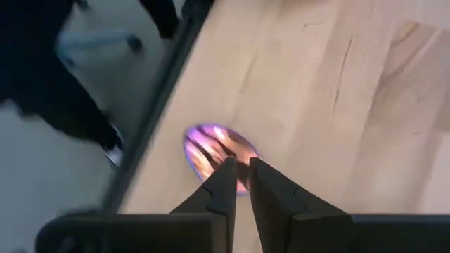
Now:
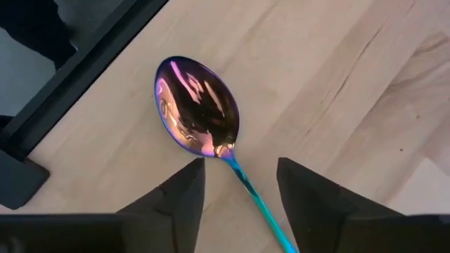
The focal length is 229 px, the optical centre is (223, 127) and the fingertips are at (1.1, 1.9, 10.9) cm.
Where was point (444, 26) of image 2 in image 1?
[408, 15]
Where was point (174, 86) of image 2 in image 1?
[199, 148]
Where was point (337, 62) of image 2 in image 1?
[324, 79]
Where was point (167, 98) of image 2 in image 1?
[197, 159]
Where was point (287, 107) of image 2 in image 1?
[295, 130]
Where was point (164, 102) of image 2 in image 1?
[195, 163]
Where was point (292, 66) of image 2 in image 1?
[286, 96]
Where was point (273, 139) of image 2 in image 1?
[293, 161]
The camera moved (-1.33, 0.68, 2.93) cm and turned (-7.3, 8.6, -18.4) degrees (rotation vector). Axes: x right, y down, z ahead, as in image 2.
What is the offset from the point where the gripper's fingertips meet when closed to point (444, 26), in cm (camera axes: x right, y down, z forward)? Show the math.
Same point in image 1: (408, 15)
Lens distortion: small
Without the rotation = (408, 15) rotated by (7.3, -8.6, 18.4) degrees = (393, 49)
Parallax in x = 393 − 444 = -51 px
Pixels from centre = 393 − 223 = 170 px
Depth = (focal length × move right − pixels from centre × move ahead) ÷ parallax = (229 × (-1.33) − 170 × 2.93) ÷ (-51) = (-304.57 − 498.1) ÷ (-51) = -802.67 ÷ (-51) = 15.7 cm
Right of the camera ≈ 15.3 cm
Down from the camera ≈ -7.0 cm
Offset = (right, down, depth) − fingertips = (15.3, -7.0, 15.7) − (1.1, 1.9, 10.9) = (14.2, -8.9, 4.8) cm
Between the fingers? no
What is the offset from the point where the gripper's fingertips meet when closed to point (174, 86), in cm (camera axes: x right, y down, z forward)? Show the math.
Same point in image 1: (199, 148)
Lens distortion: small
Without the rotation = (199, 148) rotated by (7.3, -8.6, 18.4) degrees = (163, 105)
Parallax in y = 105 − 86 = 19 px
Pixels from centre = 105 − 127 = -22 px
Depth = (focal length × move down − pixels from centre × move ahead) ÷ parallax = (229 × 0.68 − (-22) × 2.93) ÷ 19 = (155.72 − (-64.46)) ÷ 19 = 220.18 ÷ 19 = 11.6 cm
Right of the camera = (x − centre x) × depth ÷ focal length = (174 − 223) × 11.6 ÷ 229 = -2.5 cm
Down from the camera = (y − centre y) × depth ÷ focal length = (86 − 127) × 11.6 ÷ 229 = -2.1 cm
Offset = (right, down, depth) − fingertips = (-2.5, -2.1, 11.6) − (1.1, 1.9, 10.9) = (-3.6, -4.0, 0.7) cm
Between the fingers? no
